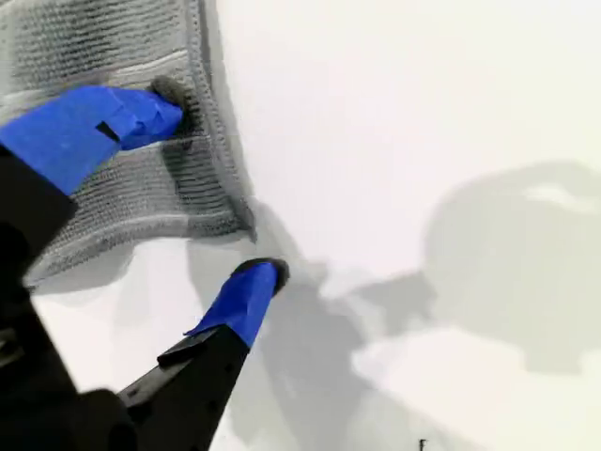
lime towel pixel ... Not visible.
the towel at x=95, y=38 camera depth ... 143 millimetres.
